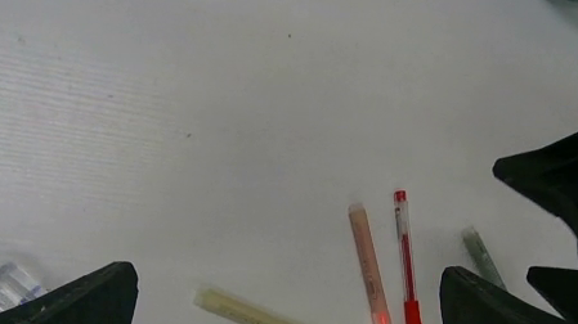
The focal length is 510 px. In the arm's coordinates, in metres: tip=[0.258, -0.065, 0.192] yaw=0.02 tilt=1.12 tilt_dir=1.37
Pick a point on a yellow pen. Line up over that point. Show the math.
Yellow pen: pixel (215, 301)
Spot straight below the gripper: (172, 292)
Offset right in the image ≈ 0.026 m
Offset up in the image ≈ -0.006 m
Image right, in the arm's axes = (cos(yaw), sin(yaw)) = (cos(0.02), sin(0.02)) = (1.000, 0.020)
Image up, in the arm's axes = (-sin(yaw), cos(yaw)) = (-0.020, 1.000)
Move = offset right × image right + offset up × image up = 0.026 × (1.000, 0.020) + (-0.006) × (-0.020, 1.000) = (0.026, -0.005) m
Goal = tip + move = (0.258, -0.065) + (0.026, -0.005) = (0.284, -0.070) m
Distance to move = √(0.026² + (-0.005)²) = 0.026 m
Lined up before the move (within 0.02 m)? 0.026 ≥ 0.02, so no
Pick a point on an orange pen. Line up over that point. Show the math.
Orange pen: pixel (381, 320)
Spot straight below the gripper: (172, 292)
Offset right in the image ≈ 0.150 m
Offset up in the image ≈ -0.017 m
Image right, in the arm's axes = (cos(yaw), sin(yaw)) = (cos(0.02), sin(0.02)) = (1.000, 0.020)
Image up, in the arm's axes = (-sin(yaw), cos(yaw)) = (-0.020, 1.000)
Move = offset right × image right + offset up × image up = 0.150 × (1.000, 0.020) + (-0.017) × (-0.020, 1.000) = (0.150, -0.014) m
Goal = tip + move = (0.258, -0.065) + (0.150, -0.014) = (0.408, -0.079) m
Distance to move = √(0.150² + (-0.014)²) = 0.151 m
Lined up before the move (within 0.02 m)? 0.151 ≥ 0.02, so no
